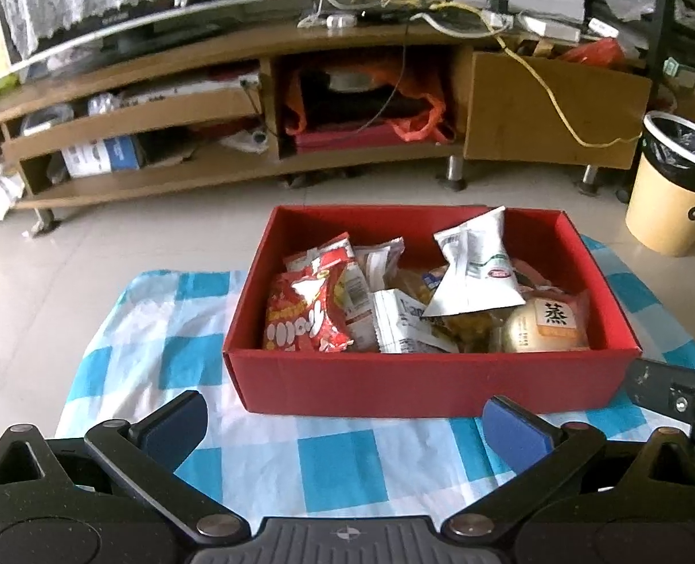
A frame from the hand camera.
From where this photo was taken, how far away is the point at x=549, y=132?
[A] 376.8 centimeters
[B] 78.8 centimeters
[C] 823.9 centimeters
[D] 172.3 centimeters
[B] 78.8 centimeters
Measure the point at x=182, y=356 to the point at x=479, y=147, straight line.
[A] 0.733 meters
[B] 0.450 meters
[A] 0.733 meters
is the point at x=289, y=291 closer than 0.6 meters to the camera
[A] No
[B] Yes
[B] Yes
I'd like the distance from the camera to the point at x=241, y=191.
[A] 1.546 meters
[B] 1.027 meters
[B] 1.027 meters
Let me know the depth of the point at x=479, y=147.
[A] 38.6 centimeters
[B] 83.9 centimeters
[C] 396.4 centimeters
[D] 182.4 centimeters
[B] 83.9 centimeters
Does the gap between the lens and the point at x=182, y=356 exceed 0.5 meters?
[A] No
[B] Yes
[A] No
